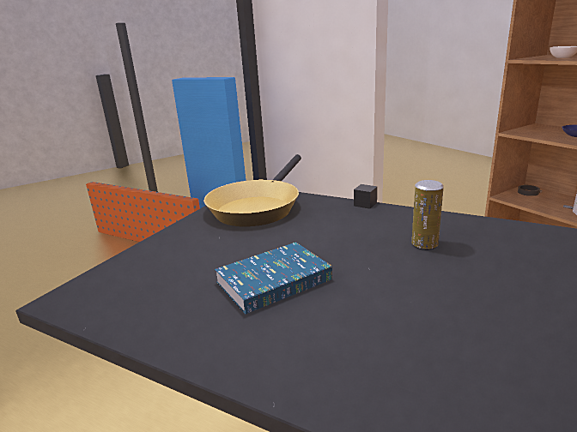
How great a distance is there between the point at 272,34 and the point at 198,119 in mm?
573

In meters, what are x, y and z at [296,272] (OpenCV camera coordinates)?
(0.014, 0.100, 0.752)

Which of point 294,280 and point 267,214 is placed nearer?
point 294,280

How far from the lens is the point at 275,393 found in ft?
1.763

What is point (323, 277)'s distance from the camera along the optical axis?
76.1 centimetres

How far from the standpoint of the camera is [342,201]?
1.129 m

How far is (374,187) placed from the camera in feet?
3.539

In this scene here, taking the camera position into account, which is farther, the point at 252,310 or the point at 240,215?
the point at 240,215

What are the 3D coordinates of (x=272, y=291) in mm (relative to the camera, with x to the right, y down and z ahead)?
(-27, 125, 709)

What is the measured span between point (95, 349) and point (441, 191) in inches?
25.91

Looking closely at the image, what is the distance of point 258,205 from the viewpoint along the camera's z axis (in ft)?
3.691

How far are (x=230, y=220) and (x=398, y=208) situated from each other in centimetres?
41.7

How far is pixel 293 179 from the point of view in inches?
95.87

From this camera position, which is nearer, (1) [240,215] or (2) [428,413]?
(2) [428,413]

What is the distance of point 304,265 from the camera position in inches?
30.42

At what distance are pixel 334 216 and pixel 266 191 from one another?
9.24 inches

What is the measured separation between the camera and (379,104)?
6.935 ft
